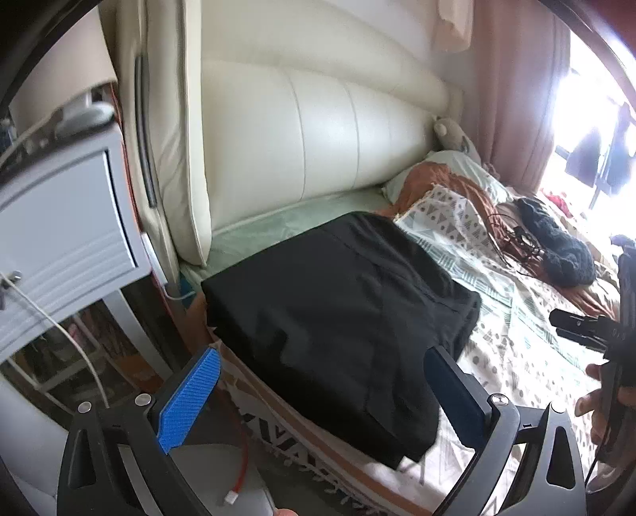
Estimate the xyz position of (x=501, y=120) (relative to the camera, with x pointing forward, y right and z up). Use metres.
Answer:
(0.995, 1.176, 1.004)

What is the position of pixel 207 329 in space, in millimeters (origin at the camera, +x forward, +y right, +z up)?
(343, -172, -84)

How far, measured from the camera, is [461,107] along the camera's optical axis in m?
1.134

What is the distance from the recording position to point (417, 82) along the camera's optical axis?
768mm

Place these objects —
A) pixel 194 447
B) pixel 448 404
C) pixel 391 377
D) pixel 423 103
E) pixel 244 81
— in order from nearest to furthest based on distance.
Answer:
pixel 448 404, pixel 391 377, pixel 194 447, pixel 244 81, pixel 423 103

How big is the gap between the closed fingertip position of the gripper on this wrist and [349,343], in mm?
102

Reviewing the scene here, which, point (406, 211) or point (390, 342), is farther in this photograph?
point (406, 211)

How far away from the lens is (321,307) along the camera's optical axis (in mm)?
255

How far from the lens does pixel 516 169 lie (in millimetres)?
1078

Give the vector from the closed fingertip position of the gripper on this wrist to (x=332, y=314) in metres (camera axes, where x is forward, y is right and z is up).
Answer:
(0.120, 0.015, -0.006)

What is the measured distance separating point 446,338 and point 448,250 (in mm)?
470

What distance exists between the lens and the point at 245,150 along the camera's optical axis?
0.414 metres

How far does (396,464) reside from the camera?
167mm

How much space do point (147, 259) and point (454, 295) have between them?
0.415m

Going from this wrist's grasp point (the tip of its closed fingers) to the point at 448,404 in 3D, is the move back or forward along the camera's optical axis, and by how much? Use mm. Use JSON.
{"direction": "back", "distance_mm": 51}

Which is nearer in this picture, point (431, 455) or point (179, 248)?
point (431, 455)

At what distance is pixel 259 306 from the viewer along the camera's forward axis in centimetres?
23.5

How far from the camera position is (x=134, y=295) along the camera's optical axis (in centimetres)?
35.3

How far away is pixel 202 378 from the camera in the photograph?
0.299ft

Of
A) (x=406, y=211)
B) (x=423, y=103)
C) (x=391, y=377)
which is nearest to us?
(x=391, y=377)

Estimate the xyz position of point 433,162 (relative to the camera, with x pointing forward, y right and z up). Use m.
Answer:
(0.875, 0.487, 0.478)

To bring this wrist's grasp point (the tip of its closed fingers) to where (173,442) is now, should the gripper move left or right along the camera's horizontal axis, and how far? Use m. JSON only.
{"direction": "left", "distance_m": 0.052}

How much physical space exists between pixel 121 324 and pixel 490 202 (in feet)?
3.759

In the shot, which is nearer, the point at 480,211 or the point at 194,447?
the point at 194,447

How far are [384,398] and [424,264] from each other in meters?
0.255

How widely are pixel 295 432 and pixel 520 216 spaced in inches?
51.00

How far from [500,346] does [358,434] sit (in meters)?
0.411
